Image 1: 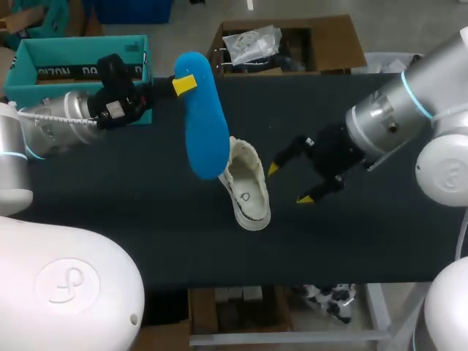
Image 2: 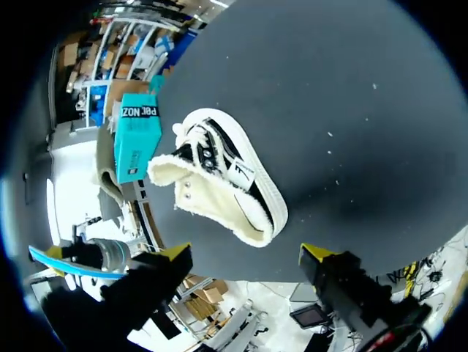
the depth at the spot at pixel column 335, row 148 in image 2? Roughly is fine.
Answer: Roughly 16 centimeters.
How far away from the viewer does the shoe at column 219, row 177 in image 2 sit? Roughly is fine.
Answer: Roughly 17 centimeters.
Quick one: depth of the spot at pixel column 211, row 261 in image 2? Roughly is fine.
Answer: Roughly 38 centimeters.
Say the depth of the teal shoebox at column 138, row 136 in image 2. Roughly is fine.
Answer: Roughly 38 centimeters.
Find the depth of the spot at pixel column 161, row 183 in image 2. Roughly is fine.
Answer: Roughly 19 centimeters.
